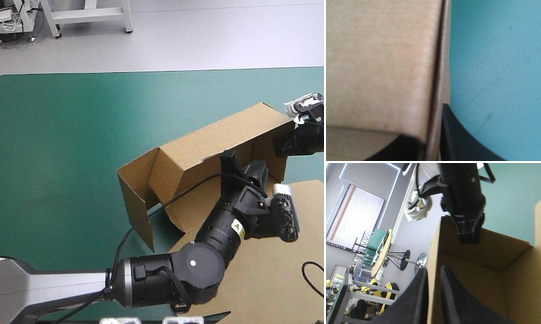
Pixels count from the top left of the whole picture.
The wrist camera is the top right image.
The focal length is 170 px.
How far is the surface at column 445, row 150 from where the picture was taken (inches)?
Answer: 3.1 inches
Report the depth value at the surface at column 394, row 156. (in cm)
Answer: 6.1 centimetres
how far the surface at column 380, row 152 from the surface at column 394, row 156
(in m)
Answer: 0.007 metres
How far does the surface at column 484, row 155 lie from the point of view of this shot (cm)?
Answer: 6.3 centimetres
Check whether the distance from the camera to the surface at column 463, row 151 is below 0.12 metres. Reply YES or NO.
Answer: YES
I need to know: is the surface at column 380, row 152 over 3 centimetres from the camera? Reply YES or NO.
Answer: YES
